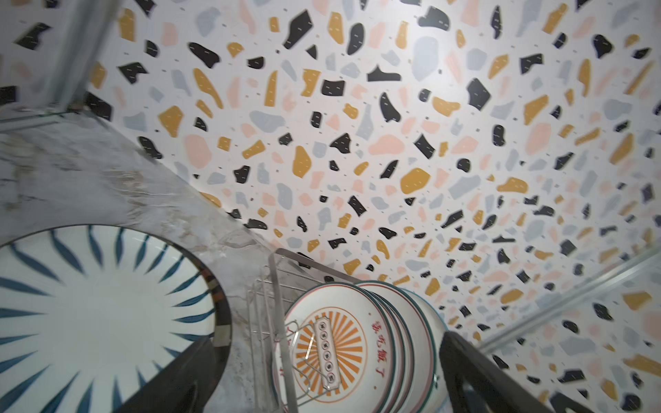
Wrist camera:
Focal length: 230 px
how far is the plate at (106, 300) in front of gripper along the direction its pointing The plate at (106, 300) is 11.4 centimetres ahead.
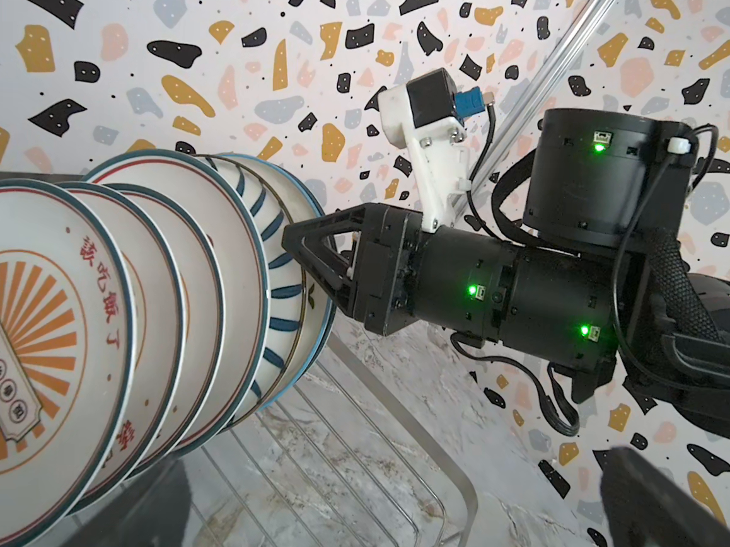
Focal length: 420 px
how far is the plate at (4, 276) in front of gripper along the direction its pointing The plate at (4, 276) is 15.0 centimetres ahead.
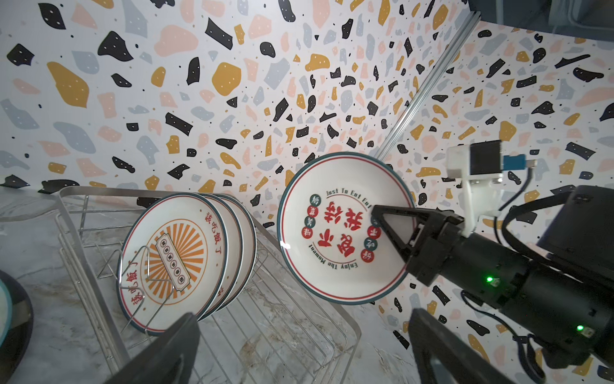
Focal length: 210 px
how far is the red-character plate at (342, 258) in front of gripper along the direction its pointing The red-character plate at (342, 258) is 18.5 centimetres ahead.
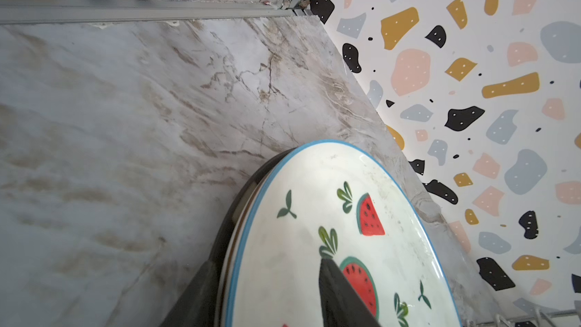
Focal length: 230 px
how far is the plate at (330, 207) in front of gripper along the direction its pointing The plate at (330, 207) is 6.1 centimetres ahead.
